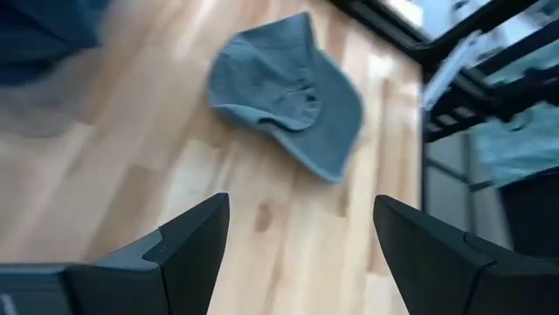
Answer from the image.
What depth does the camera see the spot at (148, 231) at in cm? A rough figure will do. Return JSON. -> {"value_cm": 27}
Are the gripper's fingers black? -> Yes, the gripper's fingers are black.
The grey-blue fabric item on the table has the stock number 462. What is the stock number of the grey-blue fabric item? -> Stock number 462
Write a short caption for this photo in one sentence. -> A gripper hovers over a table with a soft grey-blue fabric item lying on it.
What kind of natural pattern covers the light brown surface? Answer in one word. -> Woodgrain
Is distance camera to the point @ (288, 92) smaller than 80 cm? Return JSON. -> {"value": true}
